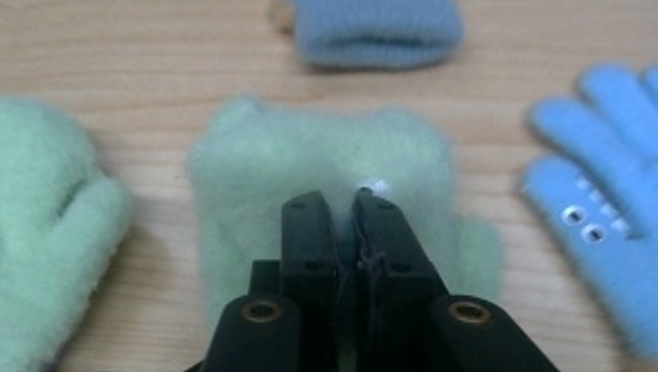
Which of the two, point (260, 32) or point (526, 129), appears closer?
point (526, 129)

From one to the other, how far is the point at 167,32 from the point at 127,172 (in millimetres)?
69

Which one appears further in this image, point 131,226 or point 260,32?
point 260,32

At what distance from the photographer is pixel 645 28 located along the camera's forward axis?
7.69 inches

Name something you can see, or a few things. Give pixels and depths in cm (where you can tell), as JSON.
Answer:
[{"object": "blue glove", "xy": [652, 224], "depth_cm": 14.0}, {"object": "green mitten", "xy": [323, 186]}]

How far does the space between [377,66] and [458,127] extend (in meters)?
0.039

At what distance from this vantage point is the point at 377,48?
17.4 cm

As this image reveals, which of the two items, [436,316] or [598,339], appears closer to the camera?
[436,316]

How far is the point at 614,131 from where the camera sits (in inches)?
6.26

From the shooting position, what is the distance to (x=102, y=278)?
0.461 feet

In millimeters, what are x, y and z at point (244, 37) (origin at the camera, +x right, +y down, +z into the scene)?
(-34, -59, 196)

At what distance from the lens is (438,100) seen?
0.583ft

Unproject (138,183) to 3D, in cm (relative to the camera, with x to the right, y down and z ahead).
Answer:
(-6.4, -0.1, 15.9)

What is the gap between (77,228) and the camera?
127 millimetres

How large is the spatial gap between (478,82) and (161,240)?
123 mm

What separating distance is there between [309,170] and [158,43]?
5.24 inches

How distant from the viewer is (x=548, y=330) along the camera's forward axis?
5.27 inches

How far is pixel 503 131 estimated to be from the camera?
17.0cm
